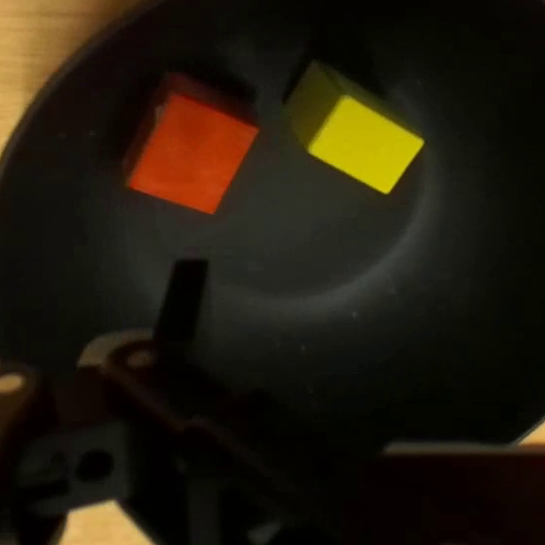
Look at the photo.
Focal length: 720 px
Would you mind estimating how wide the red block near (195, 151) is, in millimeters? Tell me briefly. The real width of the red block near (195, 151) is roughly 27 millimeters.
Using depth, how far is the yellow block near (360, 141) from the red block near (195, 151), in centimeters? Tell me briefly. Straight-line distance, the yellow block near (360, 141) to the red block near (195, 151): 4.6 centimeters.
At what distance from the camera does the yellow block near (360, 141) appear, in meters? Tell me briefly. The yellow block near (360, 141) appears at a camera distance of 0.193 meters.
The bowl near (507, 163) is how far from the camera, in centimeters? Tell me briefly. In this image, the depth of the bowl near (507, 163) is roughly 21.7 centimeters.
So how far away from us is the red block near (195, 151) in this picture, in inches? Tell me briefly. The distance from the camera to the red block near (195, 151) is 8.0 inches.
